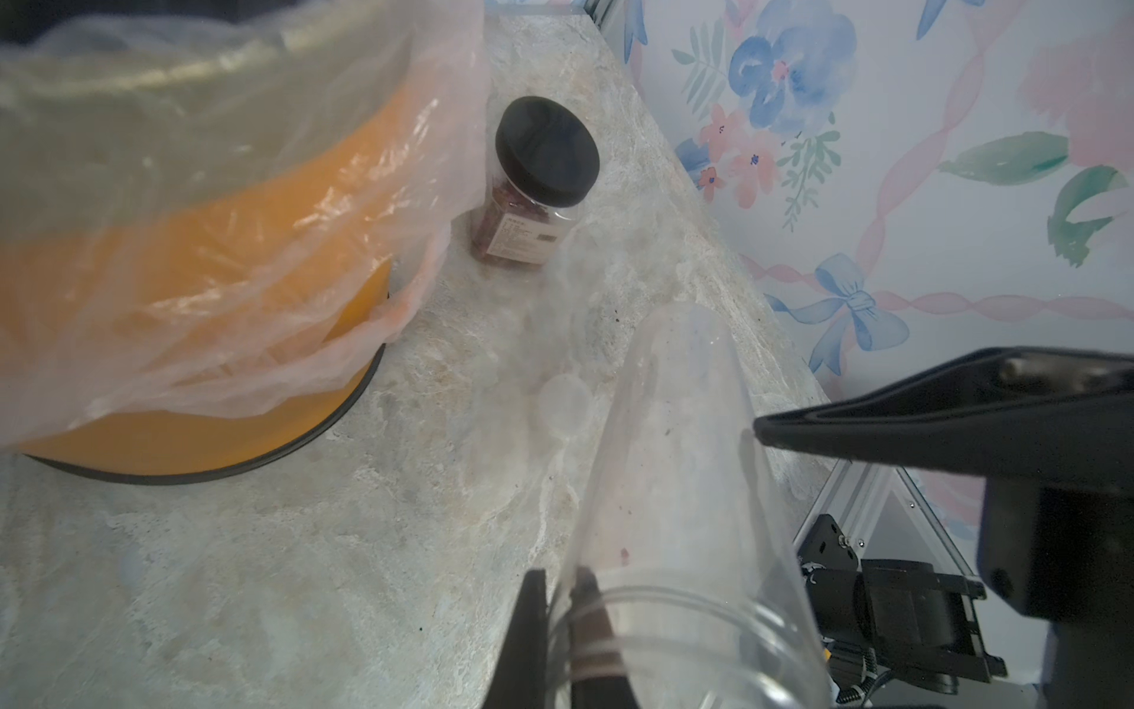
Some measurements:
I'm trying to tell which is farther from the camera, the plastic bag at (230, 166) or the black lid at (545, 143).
the black lid
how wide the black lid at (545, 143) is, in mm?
about 82 millimeters
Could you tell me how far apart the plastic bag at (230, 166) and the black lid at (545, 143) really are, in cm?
about 27 centimeters
